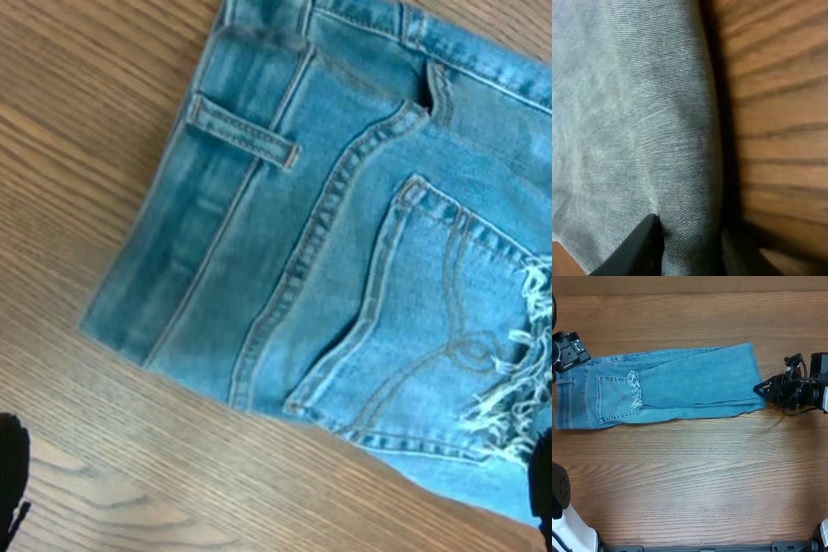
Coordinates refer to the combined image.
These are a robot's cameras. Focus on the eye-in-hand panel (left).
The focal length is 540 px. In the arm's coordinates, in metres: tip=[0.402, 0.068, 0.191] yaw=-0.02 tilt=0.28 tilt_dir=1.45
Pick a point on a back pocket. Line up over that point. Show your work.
Back pocket: pixel (416, 338)
Going straight down, the gripper lands at: (272, 255)
Gap right in the picture ≈ 0.077 m
Gap up in the picture ≈ -0.043 m
Picture right, in the arm's axes = (cos(yaw), sin(yaw)) = (cos(-0.02), sin(-0.02)) = (1.000, -0.020)
Picture up, in the arm's axes = (-sin(yaw), cos(yaw)) = (0.020, 1.000)
Move = gap right × picture right + gap up × picture up = 0.077 × (1.000, -0.020) + (-0.043) × (0.020, 1.000) = (0.076, -0.045) m
Goal = tip + move = (0.402, 0.068) + (0.076, -0.045) = (0.478, 0.023) m
Length of the move = √(0.076² + (-0.045)²) = 0.088 m
Already lined up (within 0.02 m)? 0.088 ≥ 0.02, so no
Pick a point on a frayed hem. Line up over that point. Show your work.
Frayed hem: pixel (529, 355)
Going straight down, the gripper lands at: (272, 255)
Gap right in the picture ≈ 0.143 m
Gap up in the picture ≈ -0.054 m
Picture right, in the arm's axes = (cos(yaw), sin(yaw)) = (cos(-0.02), sin(-0.02)) = (1.000, -0.020)
Picture up, in the arm's axes = (-sin(yaw), cos(yaw)) = (0.020, 1.000)
Move = gap right × picture right + gap up × picture up = 0.143 × (1.000, -0.020) + (-0.054) × (0.020, 1.000) = (0.142, -0.057) m
Goal = tip + move = (0.402, 0.068) + (0.142, -0.057) = (0.544, 0.011) m
Length of the move = √(0.142² + (-0.057)²) = 0.153 m
Already lined up (within 0.02 m)? 0.153 ≥ 0.02, so no
